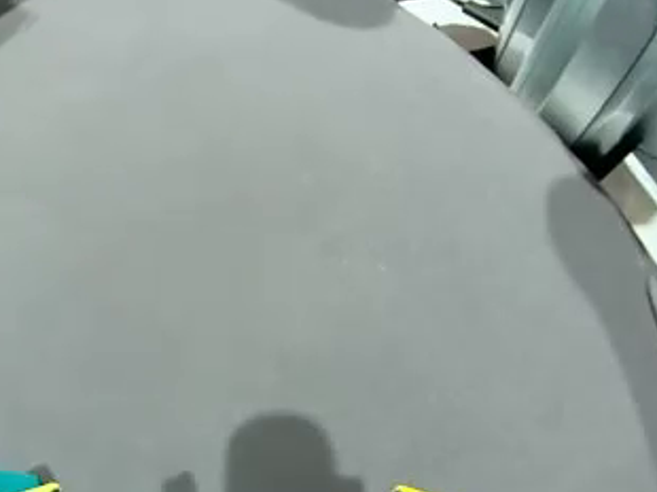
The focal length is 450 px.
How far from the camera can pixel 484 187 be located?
413mm

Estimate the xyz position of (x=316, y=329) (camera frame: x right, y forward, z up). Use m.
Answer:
(-0.008, 0.313, -0.059)

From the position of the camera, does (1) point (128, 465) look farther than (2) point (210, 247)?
No

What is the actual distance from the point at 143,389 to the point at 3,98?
374 mm

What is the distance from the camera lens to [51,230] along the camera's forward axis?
31.6cm

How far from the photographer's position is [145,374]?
275mm

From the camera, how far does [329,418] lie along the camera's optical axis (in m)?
0.283

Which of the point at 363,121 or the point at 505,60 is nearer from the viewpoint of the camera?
the point at 363,121

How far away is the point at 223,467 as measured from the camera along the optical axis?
0.833 feet

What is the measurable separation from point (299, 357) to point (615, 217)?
401 millimetres

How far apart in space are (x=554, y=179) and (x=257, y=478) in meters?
0.415

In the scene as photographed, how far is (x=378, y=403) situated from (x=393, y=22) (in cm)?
47.5

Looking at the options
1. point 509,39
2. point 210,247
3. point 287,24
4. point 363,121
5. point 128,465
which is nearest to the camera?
point 128,465

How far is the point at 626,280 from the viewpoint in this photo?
1.317 ft

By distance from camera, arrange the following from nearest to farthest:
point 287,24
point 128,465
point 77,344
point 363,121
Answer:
point 128,465 < point 77,344 < point 363,121 < point 287,24

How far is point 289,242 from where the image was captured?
0.344 metres

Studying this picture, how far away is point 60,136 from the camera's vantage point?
365mm

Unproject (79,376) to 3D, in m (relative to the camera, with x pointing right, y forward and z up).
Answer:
(-0.170, 0.264, -0.086)

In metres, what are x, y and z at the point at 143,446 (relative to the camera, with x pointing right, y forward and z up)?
(-0.118, 0.250, -0.127)

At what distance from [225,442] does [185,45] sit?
1.354 ft

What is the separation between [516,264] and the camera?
0.377 meters

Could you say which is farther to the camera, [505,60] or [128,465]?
[505,60]

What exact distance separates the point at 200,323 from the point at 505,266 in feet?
0.848
